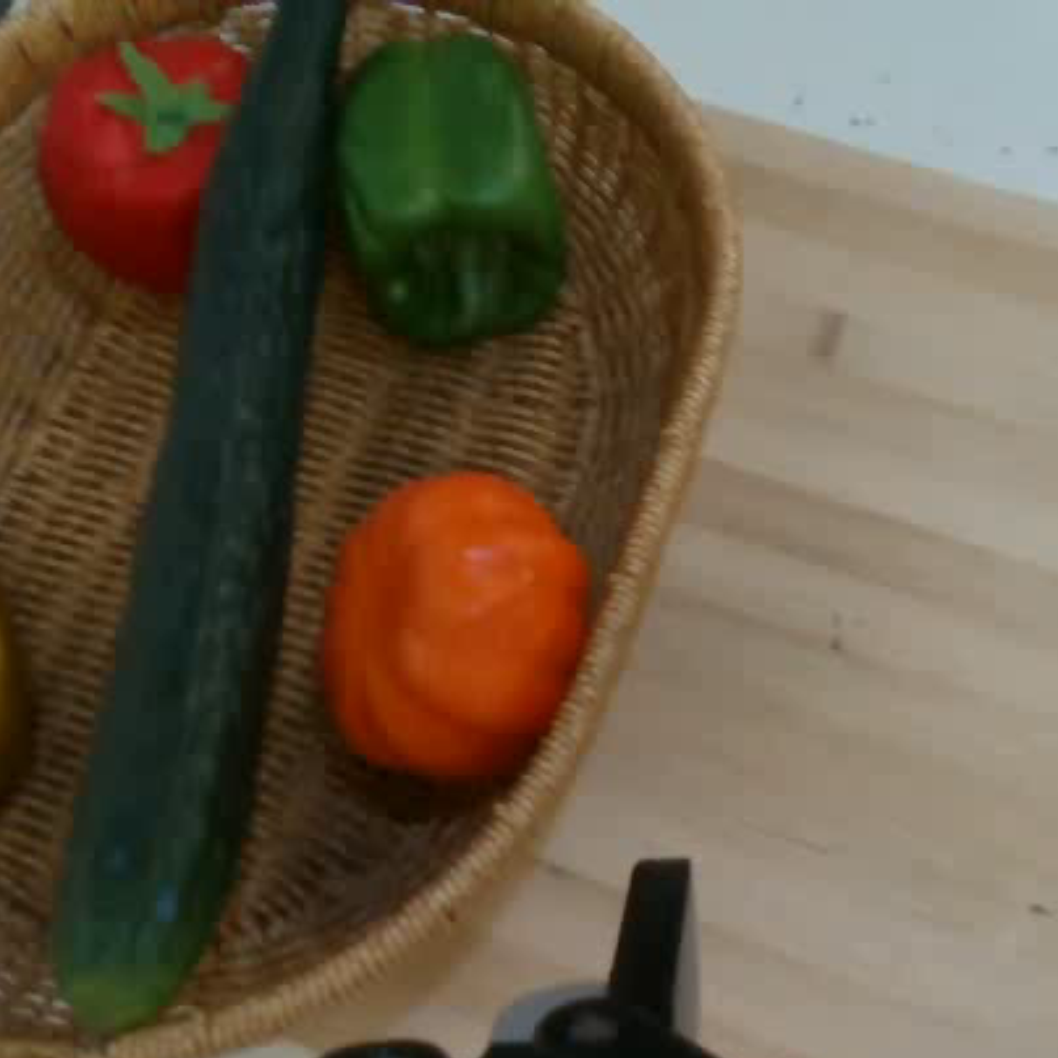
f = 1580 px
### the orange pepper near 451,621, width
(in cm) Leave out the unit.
7.3

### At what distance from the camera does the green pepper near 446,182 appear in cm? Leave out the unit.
46.6

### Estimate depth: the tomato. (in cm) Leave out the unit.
47.0

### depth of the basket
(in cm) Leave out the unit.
46.0

